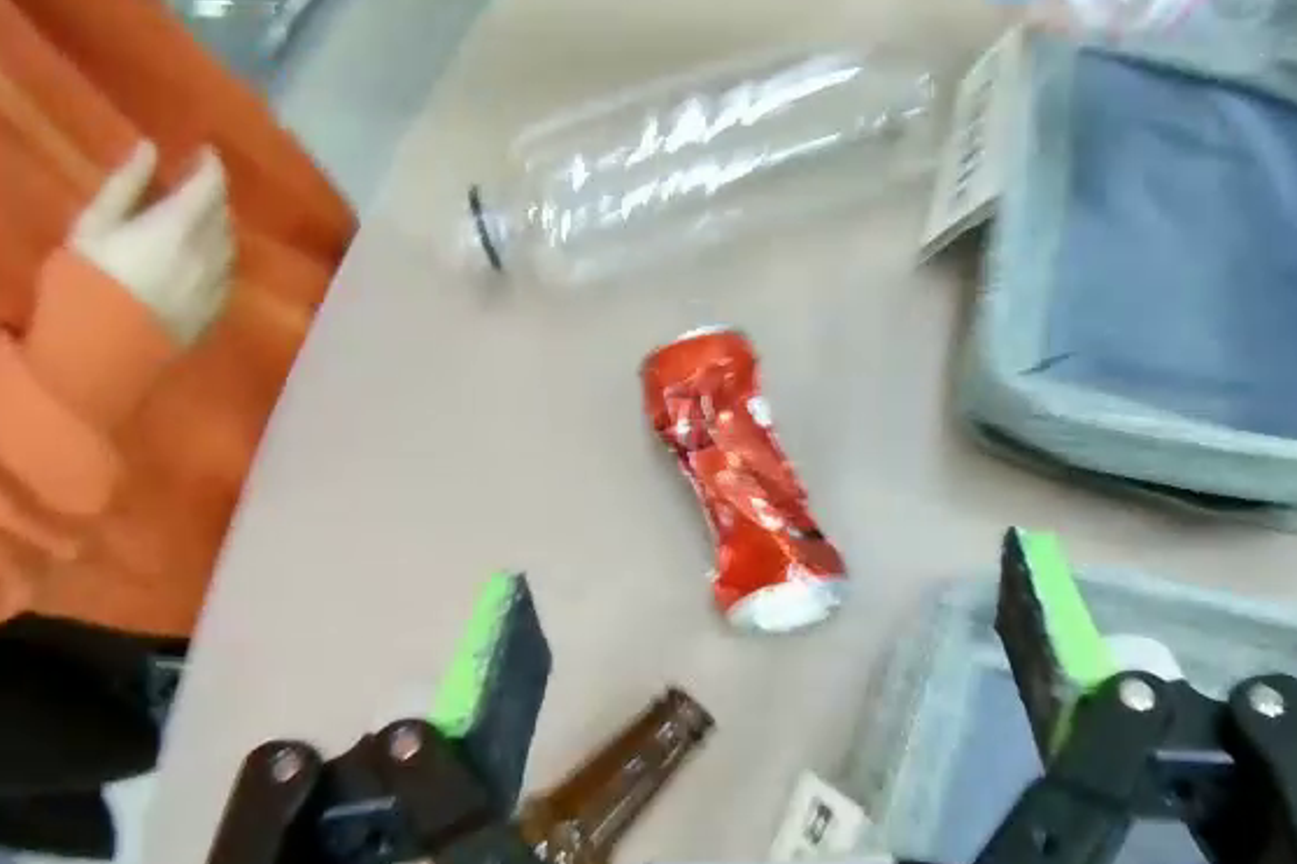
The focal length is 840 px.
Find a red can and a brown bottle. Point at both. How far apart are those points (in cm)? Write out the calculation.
Red can: pixel (776, 571), depth ≈ 31.9 cm
Brown bottle: pixel (576, 823), depth ≈ 29.4 cm
Difference across the image ≈ 12.8 cm
Depth difference = 31.9 − 29.4 = 2.5 cm
Straight-line distance = √(difference across the image² + depth difference²) = √(12.8² + 2.5²) = 13.0 cm
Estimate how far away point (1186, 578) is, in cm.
34.4
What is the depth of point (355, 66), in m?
1.665
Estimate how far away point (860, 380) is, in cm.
39.4
